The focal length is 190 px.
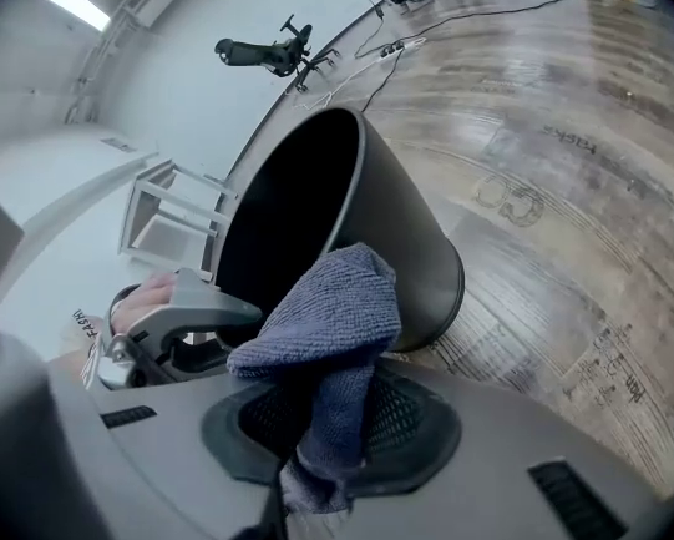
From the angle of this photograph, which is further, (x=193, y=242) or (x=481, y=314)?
(x=193, y=242)

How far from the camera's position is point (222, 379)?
0.066m

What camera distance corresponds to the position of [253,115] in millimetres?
2470

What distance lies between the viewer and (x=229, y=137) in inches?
99.93

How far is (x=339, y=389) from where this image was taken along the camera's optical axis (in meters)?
0.081

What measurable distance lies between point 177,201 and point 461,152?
148.9cm

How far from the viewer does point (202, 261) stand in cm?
158.4

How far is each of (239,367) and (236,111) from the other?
381.2 cm

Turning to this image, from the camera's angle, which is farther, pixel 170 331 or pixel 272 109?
pixel 272 109

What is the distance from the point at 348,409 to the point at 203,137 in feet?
12.697

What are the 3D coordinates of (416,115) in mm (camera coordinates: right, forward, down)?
(213, 391, -407)

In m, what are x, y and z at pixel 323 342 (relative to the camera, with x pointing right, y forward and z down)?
(-0.005, 0.067, 0.027)

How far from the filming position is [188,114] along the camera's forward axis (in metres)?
1.944

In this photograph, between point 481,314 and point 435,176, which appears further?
point 435,176

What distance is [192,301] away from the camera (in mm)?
129

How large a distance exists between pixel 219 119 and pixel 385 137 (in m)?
3.438

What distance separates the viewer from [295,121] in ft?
3.879

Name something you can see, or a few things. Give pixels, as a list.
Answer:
- blue cloth (332, 314)
